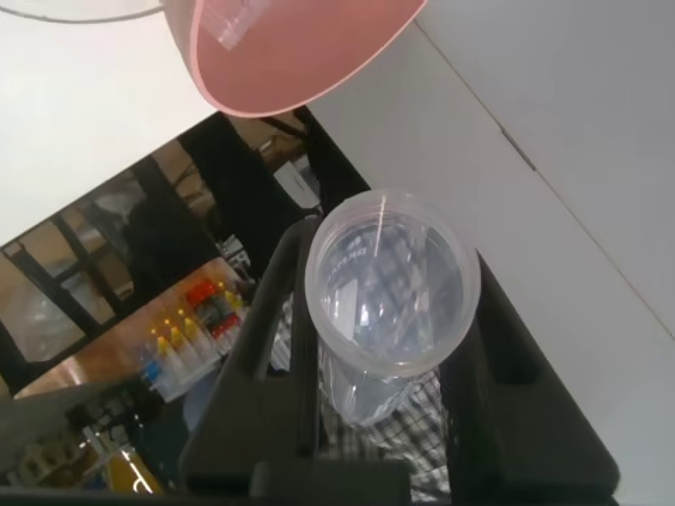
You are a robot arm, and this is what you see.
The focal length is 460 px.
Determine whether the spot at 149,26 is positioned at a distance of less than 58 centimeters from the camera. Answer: Yep
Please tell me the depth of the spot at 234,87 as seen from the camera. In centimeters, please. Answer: 21.7 centimeters.
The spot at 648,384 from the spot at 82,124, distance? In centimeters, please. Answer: Close to 50.1 centimeters.
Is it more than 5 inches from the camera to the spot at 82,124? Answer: Yep
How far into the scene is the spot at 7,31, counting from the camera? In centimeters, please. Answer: The depth is 18.9 centimeters.
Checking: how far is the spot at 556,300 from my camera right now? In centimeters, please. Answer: About 46.5 centimeters from the camera.
